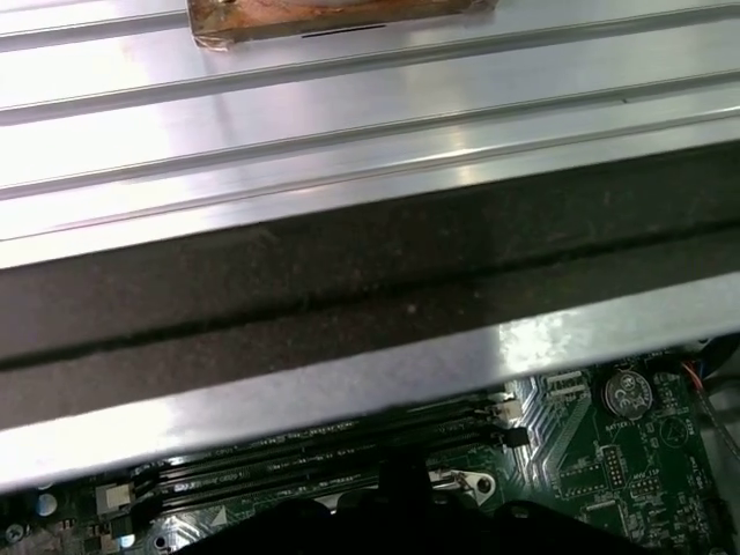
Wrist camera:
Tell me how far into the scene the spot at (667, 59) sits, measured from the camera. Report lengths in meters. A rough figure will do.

0.25 meters

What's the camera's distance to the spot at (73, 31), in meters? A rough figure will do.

0.23 meters

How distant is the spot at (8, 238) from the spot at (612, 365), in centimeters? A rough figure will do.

27 centimeters

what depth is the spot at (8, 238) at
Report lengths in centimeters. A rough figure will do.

21 centimeters

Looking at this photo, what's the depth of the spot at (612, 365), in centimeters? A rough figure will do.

19 centimeters

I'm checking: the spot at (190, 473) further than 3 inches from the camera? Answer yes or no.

yes

